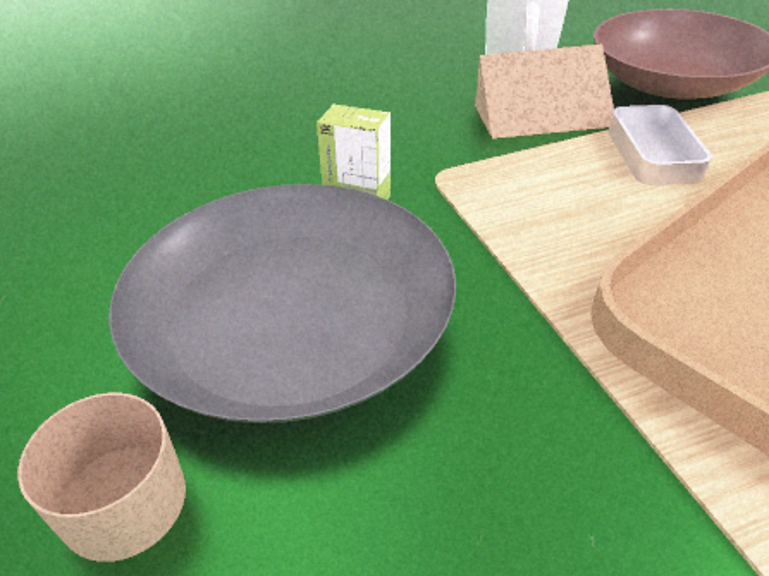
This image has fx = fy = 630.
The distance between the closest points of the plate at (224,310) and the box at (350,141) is 0.4 inches.
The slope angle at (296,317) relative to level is 0°.
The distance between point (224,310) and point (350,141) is 5.3 inches.
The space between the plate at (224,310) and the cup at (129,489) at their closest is 0.5 inches.
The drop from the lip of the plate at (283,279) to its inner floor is 1.0 inches.
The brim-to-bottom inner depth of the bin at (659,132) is 0.6 inches.
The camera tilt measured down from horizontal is 43°.
